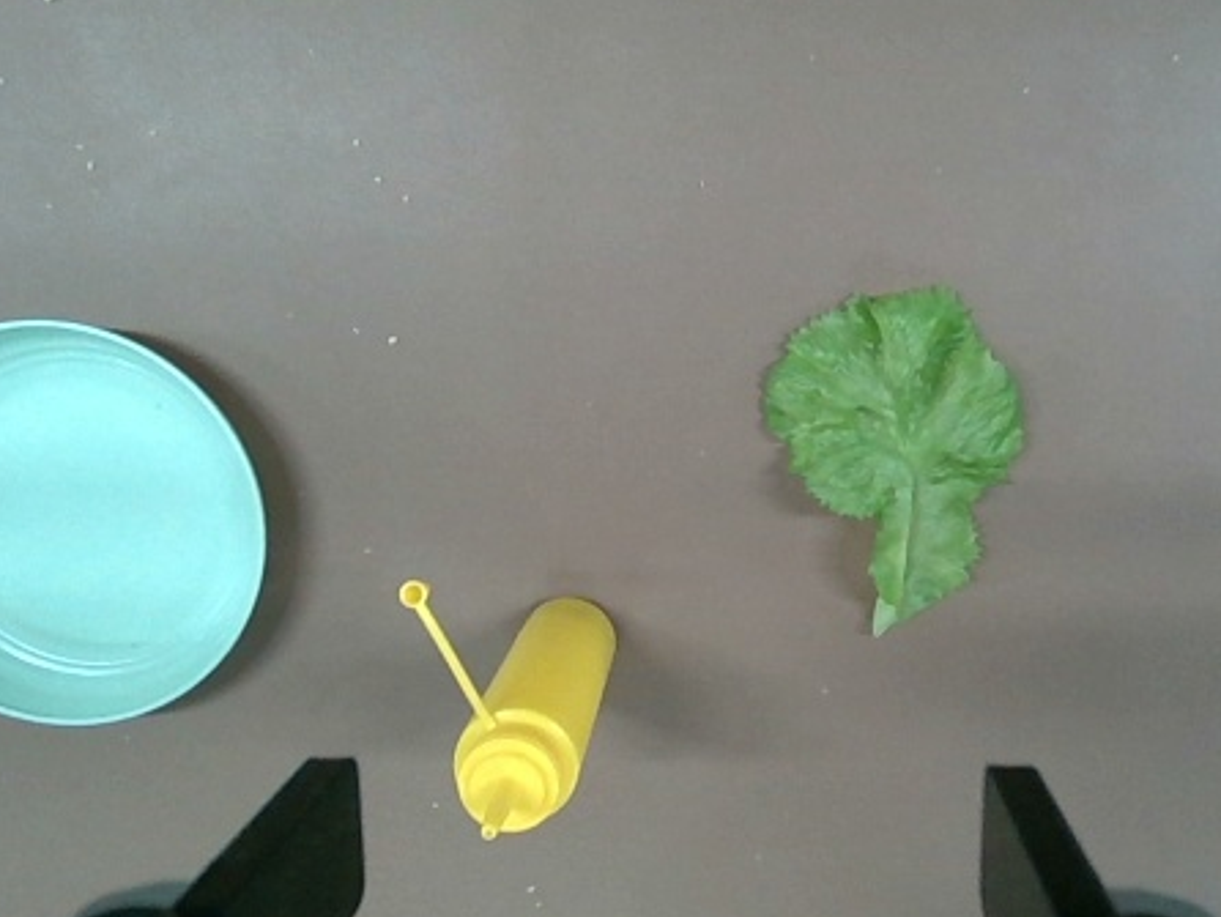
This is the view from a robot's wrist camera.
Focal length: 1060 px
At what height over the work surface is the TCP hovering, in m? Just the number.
0.362

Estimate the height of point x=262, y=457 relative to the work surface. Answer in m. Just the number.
0.000

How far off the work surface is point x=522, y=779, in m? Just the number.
0.153

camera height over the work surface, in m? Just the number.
0.517

